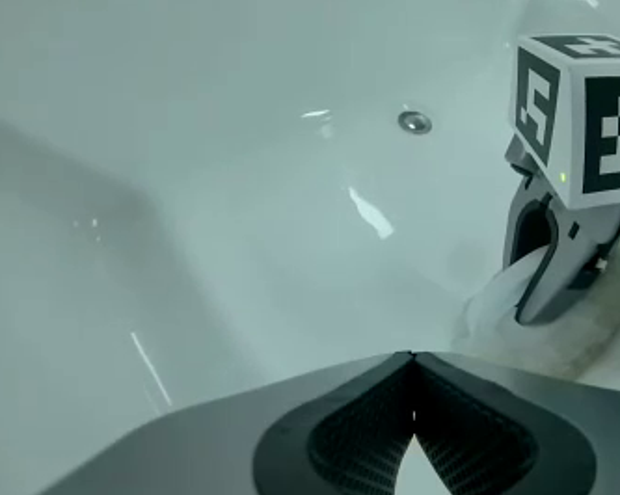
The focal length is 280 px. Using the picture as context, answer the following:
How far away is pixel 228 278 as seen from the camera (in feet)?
1.138

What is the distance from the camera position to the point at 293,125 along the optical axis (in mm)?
427

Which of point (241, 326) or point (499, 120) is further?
point (499, 120)

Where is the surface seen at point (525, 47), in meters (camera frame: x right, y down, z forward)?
(0.101, -0.103, 0.091)

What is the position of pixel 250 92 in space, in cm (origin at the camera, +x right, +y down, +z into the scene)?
(-9.2, -20.8, 36.6)

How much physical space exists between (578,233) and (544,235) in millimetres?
56

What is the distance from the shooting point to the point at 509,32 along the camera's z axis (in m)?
0.509

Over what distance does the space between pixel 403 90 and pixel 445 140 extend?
0.144 m

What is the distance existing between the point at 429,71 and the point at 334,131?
0.274 meters

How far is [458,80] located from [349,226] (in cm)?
47.2

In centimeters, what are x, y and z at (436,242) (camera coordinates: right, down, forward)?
(16.6, -0.4, 34.8)

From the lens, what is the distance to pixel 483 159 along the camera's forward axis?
1.349 ft

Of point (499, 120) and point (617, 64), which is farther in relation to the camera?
point (499, 120)

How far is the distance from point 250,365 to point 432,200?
32.0 cm

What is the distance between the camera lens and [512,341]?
168 millimetres

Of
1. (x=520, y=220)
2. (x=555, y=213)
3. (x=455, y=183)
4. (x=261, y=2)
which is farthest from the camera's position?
(x=455, y=183)

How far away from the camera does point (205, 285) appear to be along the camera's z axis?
1.126 ft

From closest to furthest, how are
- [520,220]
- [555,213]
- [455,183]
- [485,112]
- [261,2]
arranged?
1. [555,213]
2. [520,220]
3. [261,2]
4. [455,183]
5. [485,112]

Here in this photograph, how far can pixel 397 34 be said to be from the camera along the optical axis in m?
0.397

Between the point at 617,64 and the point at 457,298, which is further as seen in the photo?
the point at 457,298

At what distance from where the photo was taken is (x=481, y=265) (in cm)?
32.7

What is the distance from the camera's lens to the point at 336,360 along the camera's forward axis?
297mm

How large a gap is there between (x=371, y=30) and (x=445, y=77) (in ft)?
0.818
